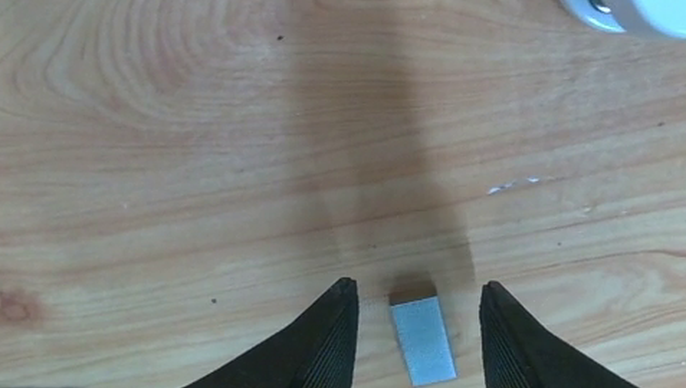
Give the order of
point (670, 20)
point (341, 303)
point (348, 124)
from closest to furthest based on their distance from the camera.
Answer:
point (670, 20) < point (341, 303) < point (348, 124)

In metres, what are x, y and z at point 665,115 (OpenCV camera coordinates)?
(0.076, -0.019, 0.139)

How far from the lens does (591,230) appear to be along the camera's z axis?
0.151 m

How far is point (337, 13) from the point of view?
0.135 m

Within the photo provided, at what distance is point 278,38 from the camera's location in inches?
5.44

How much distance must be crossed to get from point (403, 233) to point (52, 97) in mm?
85

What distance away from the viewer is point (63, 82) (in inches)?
5.68

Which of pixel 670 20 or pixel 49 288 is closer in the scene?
pixel 670 20

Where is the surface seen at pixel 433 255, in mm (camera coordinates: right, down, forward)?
(23, 15, 156)

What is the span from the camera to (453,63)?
138 mm

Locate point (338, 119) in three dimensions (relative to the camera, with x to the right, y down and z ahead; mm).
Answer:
(-1, -17, 144)

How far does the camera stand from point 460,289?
0.159m

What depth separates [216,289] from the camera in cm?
16.2

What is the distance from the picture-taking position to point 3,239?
0.160 metres

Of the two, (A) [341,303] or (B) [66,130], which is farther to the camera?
(B) [66,130]

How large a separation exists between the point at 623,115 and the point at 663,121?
10 mm

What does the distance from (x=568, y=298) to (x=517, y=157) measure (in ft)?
0.141

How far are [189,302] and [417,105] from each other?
0.077 meters

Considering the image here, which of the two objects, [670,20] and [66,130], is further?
[66,130]

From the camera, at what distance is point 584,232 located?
0.151 m

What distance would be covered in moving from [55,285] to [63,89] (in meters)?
0.051

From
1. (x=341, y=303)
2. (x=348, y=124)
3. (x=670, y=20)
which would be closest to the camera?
(x=670, y=20)

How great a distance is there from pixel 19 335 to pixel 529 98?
0.468 feet
